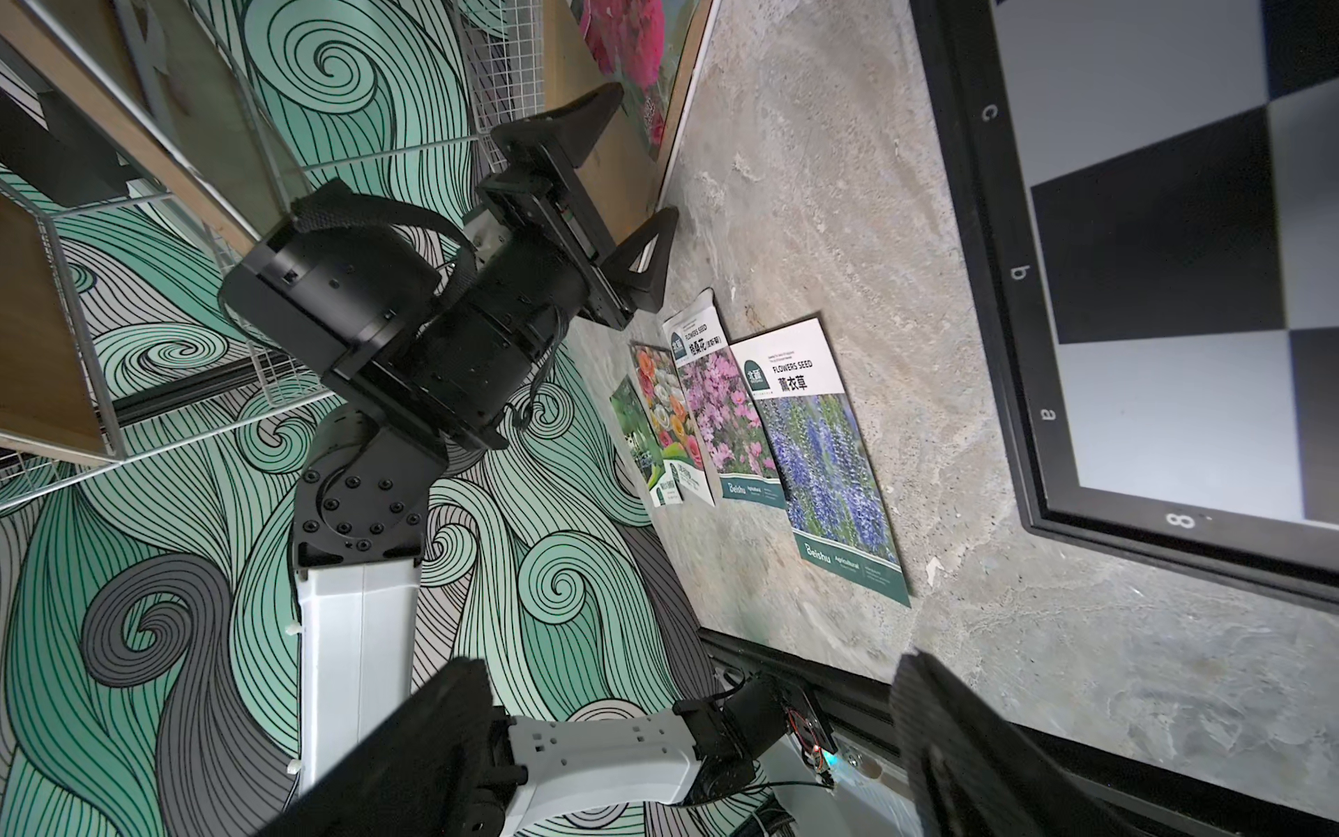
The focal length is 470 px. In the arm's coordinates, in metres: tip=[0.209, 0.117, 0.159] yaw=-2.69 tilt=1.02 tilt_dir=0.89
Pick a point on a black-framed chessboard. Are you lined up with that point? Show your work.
Black-framed chessboard: at (1141, 123)
Where the gripper would land if lowered straight down: (1021, 413)
Gap right in the image ≈ -0.014 m, ignoring height (the point only appears right of the landing spot because of the viewpoint)
Gap up in the image ≈ 0.070 m
Image right, in the arm's axes = (cos(yaw), sin(yaw)) = (cos(-2.69), sin(-2.69)) = (-0.900, -0.436)
Image up, in the arm's axes = (-sin(yaw), cos(yaw)) = (0.436, -0.900)
Move = gap right × image right + gap up × image up = -0.014 × (-0.900, -0.436) + 0.070 × (0.436, -0.900) = (0.043, -0.057) m
Target = tip + move = (0.209, 0.117) + (0.043, -0.057) = (0.252, 0.060) m
Distance to move = √(0.043² + (-0.057)²) = 0.071 m
Lined up (within 0.02 m)? 0.071 ≥ 0.02, so no
